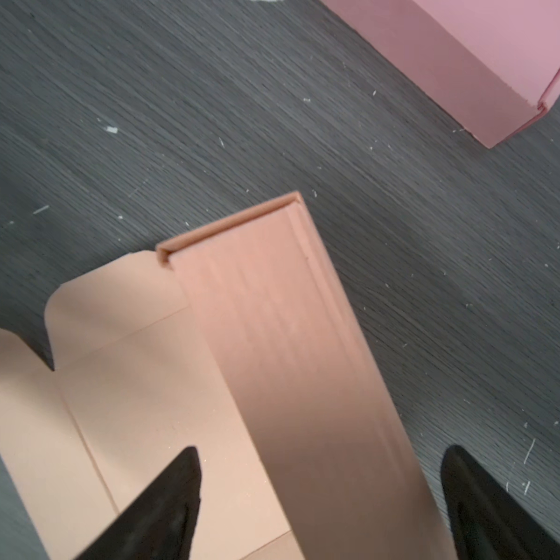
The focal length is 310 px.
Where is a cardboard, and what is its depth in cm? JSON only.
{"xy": [252, 267], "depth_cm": 8.4}
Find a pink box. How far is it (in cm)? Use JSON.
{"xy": [492, 57], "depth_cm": 16.0}
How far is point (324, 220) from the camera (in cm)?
19.1
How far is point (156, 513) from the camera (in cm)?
6.9
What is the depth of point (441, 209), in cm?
19.9
